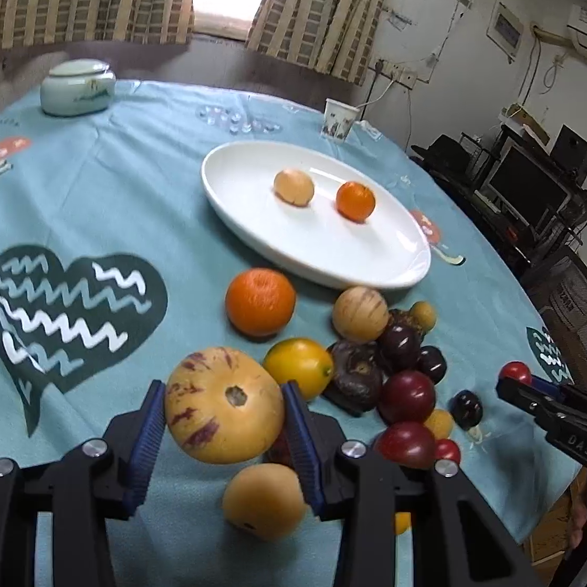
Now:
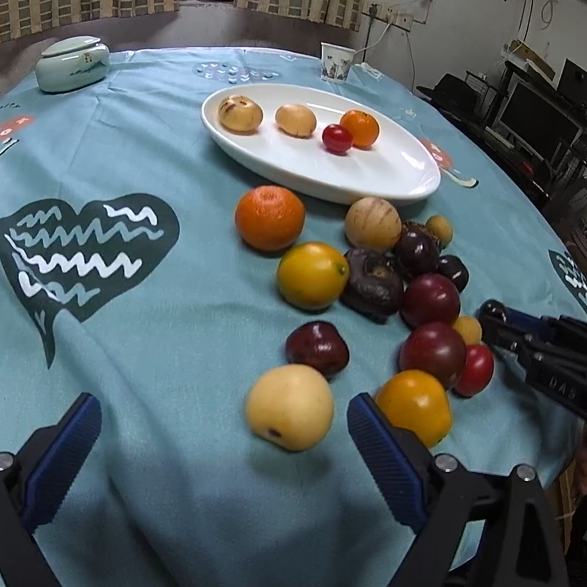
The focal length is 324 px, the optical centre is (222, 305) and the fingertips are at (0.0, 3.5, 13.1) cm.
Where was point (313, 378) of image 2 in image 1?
[288, 478]
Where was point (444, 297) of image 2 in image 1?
[422, 397]
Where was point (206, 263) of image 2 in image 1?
[192, 344]
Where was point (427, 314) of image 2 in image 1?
[403, 412]
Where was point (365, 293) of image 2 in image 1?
[346, 390]
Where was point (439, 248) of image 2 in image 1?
[422, 336]
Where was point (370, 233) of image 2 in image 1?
[357, 326]
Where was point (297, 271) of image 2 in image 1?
[284, 369]
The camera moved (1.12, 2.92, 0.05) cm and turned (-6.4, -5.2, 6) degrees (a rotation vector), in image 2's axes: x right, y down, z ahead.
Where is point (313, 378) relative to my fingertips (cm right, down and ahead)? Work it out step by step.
In image 1: (288, 478)
Lens distortion: too large to triangulate
Estimated depth ≈ 13.1 cm
Right of the camera ≈ 3.9 cm
Down from the camera ≈ 3.1 cm
From the fingertips = (right, down, depth) - fingertips = (3.9, 3.1, 13.1) - (0.0, 3.5, 13.1) = (3.9, -0.4, 0.0) cm
Between the fingers? maybe
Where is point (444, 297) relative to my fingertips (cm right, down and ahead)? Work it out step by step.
In image 1: (422, 397)
Lens distortion: too large to triangulate
Estimated depth ≈ 16.0 cm
Right of the camera ≈ 13.3 cm
Down from the camera ≈ -0.4 cm
From the fingertips = (right, down, depth) - fingertips = (13.3, -0.4, 16.0) - (0.0, 3.5, 13.1) = (13.3, -3.9, 2.9) cm
Between the fingers? no
